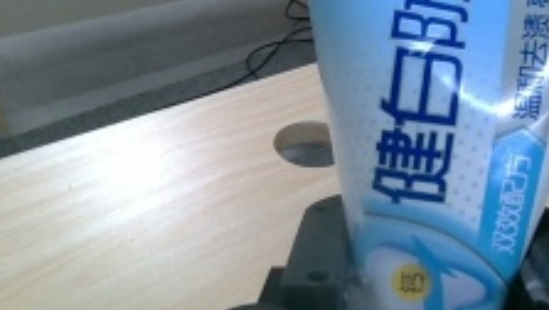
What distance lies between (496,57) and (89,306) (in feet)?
0.743

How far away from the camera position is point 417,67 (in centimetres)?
7.4

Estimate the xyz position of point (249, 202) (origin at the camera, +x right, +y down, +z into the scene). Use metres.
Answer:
(-0.013, 0.027, 0.306)

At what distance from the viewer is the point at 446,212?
75 mm

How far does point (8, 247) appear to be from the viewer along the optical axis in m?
0.281

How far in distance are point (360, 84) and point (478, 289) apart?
0.036m

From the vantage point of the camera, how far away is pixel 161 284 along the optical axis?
0.856 ft

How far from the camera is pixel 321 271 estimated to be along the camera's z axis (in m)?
0.077

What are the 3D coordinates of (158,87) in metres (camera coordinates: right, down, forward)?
(-0.339, -0.201, 1.737)

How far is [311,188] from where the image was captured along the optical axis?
31.7 cm

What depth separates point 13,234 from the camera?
0.287 m

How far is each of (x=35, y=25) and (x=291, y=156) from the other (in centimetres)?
126.3

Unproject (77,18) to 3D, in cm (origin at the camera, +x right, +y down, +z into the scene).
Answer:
(-48.0, -33.6, 147.9)

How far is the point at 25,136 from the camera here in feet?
5.000

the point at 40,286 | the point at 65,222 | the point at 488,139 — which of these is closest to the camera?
the point at 488,139

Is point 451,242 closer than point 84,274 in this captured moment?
Yes

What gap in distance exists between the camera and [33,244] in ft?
0.923

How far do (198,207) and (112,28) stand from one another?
184.4 centimetres

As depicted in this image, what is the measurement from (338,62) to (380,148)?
1.4 centimetres

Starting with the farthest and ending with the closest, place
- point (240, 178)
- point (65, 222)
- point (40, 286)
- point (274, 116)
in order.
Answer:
point (274, 116), point (240, 178), point (65, 222), point (40, 286)

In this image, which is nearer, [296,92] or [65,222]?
[65,222]

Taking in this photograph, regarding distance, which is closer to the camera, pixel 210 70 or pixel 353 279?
pixel 353 279

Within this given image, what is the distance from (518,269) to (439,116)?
0.028 metres
